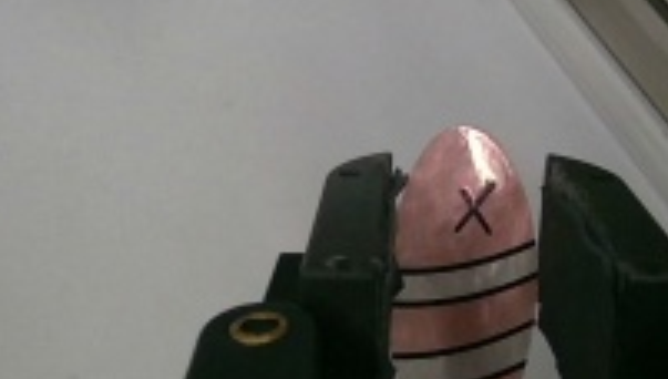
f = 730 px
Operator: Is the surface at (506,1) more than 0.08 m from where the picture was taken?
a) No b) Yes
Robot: b) Yes
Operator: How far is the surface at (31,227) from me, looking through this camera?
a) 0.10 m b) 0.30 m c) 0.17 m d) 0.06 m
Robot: c) 0.17 m
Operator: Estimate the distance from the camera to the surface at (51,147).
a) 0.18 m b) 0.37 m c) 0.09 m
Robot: a) 0.18 m
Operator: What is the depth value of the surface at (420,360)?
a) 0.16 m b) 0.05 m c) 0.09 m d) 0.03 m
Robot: c) 0.09 m
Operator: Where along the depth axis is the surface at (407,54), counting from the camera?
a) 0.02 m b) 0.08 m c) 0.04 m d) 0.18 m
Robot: d) 0.18 m
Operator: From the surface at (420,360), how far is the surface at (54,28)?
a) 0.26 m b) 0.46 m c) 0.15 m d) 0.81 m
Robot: c) 0.15 m
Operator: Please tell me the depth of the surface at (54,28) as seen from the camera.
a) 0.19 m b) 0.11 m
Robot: a) 0.19 m
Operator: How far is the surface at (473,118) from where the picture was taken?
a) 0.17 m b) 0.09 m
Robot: a) 0.17 m
